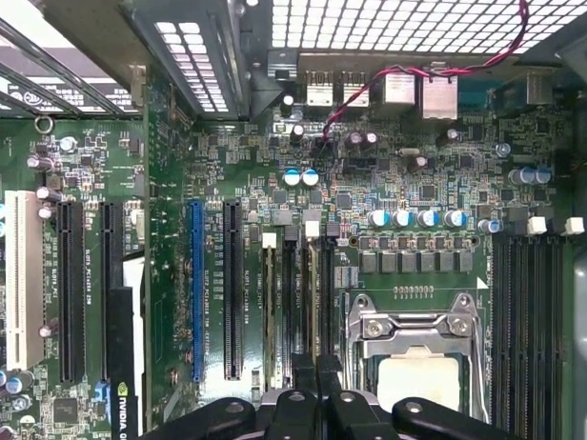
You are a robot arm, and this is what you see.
[INFO] estimated 3D distance, point x=171, y=131 to point x=249, y=87: 52mm.
[INFO] point x=95, y=115 / point x=288, y=156 distance: 99mm.
[INFO] range to point x=273, y=79: 182mm.
